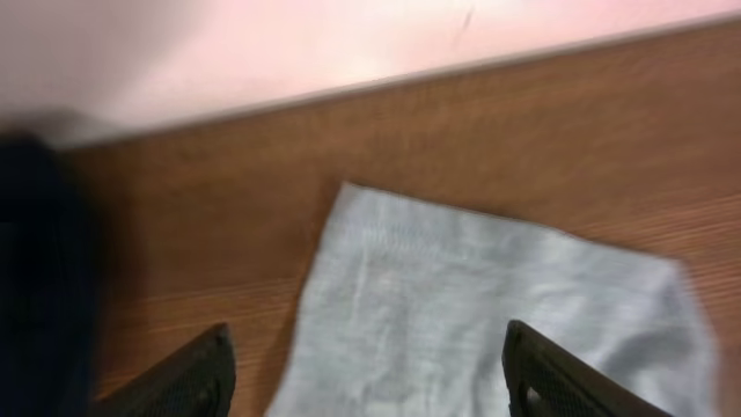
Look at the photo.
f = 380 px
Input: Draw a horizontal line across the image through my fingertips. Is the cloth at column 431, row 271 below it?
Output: no
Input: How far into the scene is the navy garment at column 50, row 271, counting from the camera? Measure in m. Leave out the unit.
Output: 0.154
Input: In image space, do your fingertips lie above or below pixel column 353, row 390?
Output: above
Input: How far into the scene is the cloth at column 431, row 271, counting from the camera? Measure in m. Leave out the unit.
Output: 0.165
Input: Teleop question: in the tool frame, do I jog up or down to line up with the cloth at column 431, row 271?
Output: down
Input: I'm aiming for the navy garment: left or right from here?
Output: left
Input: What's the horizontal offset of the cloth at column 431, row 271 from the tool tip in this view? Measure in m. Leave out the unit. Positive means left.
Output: -0.027
